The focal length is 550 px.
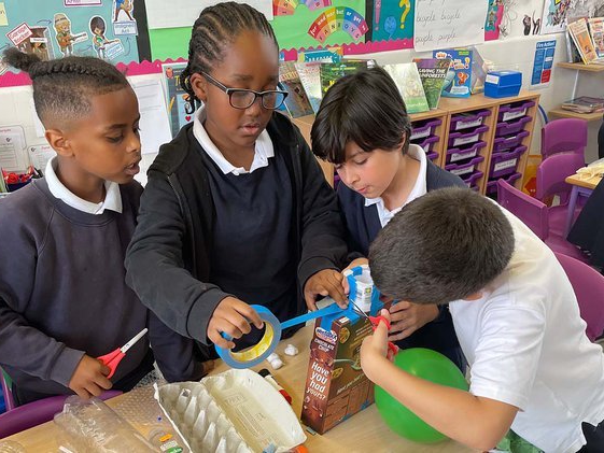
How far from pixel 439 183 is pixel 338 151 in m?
0.24

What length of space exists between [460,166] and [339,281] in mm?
2468

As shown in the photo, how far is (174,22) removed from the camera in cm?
229

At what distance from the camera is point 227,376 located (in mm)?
1031

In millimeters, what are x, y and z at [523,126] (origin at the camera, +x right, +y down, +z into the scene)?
(1425, -643, 3504)

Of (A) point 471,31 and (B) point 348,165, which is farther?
(A) point 471,31

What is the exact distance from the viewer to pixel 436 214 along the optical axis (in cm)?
79

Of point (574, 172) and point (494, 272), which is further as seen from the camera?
point (574, 172)

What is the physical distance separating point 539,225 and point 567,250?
418mm

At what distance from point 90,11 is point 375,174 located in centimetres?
158

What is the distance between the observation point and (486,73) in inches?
133

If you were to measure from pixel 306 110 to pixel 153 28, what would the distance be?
34.1 inches

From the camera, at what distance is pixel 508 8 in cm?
357

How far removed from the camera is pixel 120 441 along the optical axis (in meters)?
0.89

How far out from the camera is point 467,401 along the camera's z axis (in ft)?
2.61

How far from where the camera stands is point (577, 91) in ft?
14.2

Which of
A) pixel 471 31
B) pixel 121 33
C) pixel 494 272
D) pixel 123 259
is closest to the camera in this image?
pixel 494 272

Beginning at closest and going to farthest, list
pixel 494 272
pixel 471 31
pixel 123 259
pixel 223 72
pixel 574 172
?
pixel 494 272 < pixel 223 72 < pixel 123 259 < pixel 574 172 < pixel 471 31

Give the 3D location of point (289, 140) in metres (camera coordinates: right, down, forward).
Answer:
(-0.03, -0.19, 1.20)

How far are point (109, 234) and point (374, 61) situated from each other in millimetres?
1915

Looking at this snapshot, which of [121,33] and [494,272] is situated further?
[121,33]

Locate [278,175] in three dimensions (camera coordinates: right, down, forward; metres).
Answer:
(-0.05, -0.11, 1.18)

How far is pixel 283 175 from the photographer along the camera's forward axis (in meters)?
1.18
